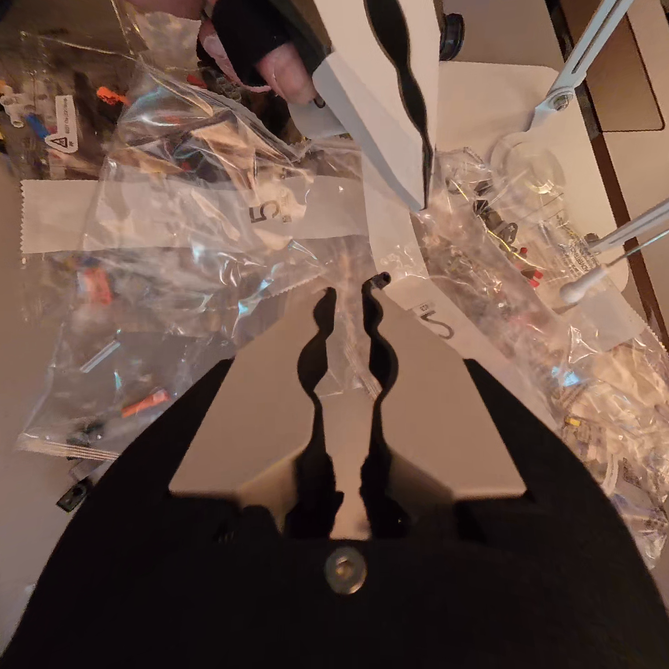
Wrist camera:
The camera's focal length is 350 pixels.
Based on this photo, what's the distance between the spot at pixel column 429, row 39 and the spot at pixel column 662, row 538 in mm?
roughly 337 mm

Based on this photo, what's the distance between the spot at pixel column 288, row 507 and the spot at pixel column 252, row 48 in mm?
roughly 149 mm

Based on this photo, what's the distance between the spot at pixel column 95, row 220 and the spot at pixel column 312, row 315 in mm?
roughly 149 mm

